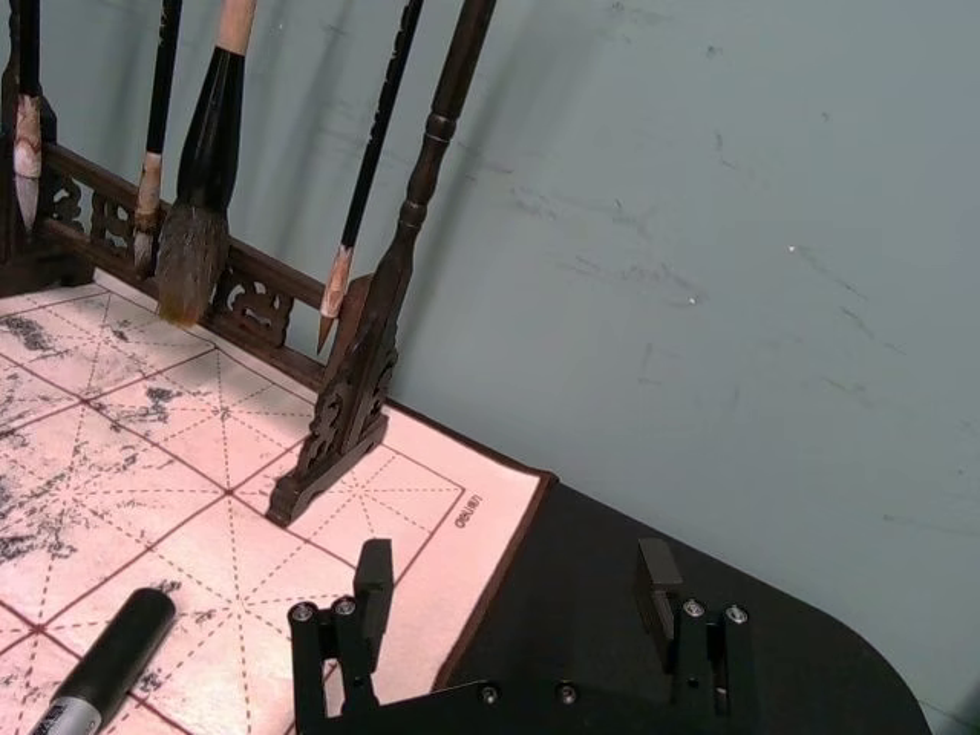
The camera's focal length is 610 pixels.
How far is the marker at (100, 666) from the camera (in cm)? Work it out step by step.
True size ≈ 1.9 cm
Edges: (85, 655), (129, 688)
Size in pixels = √((129 − 85)² + (688 − 655)²) = 55 px
Distance from the camera = focal length × true size / size in pixels = 610 × 1.9 / 55 = 21.1 cm
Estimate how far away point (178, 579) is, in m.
0.26
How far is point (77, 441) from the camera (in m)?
0.30
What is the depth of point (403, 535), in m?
0.33
